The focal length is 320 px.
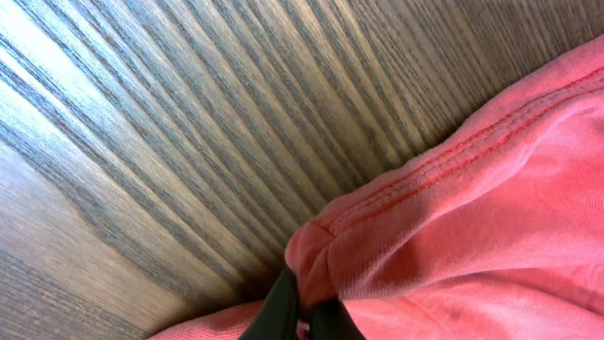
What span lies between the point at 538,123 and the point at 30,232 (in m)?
0.189

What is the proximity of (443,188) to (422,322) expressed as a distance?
0.238 feet

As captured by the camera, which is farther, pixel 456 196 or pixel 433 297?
pixel 433 297

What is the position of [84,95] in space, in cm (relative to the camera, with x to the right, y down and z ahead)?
(-6.9, -2.3, 10.0)

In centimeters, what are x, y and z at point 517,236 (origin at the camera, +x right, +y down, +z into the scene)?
(8.6, 2.6, 12.3)

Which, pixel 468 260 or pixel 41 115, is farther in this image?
pixel 468 260

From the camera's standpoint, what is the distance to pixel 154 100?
103 millimetres

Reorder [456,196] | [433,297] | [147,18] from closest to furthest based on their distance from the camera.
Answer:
[147,18] → [456,196] → [433,297]

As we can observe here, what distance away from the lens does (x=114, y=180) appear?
11.3 cm

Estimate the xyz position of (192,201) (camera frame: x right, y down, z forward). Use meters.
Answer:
(-0.041, 0.012, 0.120)

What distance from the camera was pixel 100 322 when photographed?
5.47 inches

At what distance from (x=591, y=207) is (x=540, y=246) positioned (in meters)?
0.027

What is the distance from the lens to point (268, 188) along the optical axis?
122 mm

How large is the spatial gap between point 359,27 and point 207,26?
0.158 feet

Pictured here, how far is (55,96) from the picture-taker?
99 mm

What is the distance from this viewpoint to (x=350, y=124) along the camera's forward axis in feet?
0.378

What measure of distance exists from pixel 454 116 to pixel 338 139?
46mm

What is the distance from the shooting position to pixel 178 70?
0.100 meters

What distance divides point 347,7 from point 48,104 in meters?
0.099

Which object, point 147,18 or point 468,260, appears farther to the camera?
point 468,260

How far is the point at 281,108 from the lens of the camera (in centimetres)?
11.0

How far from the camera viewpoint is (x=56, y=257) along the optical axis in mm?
122

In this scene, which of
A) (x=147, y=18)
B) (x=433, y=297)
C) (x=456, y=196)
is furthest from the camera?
(x=433, y=297)
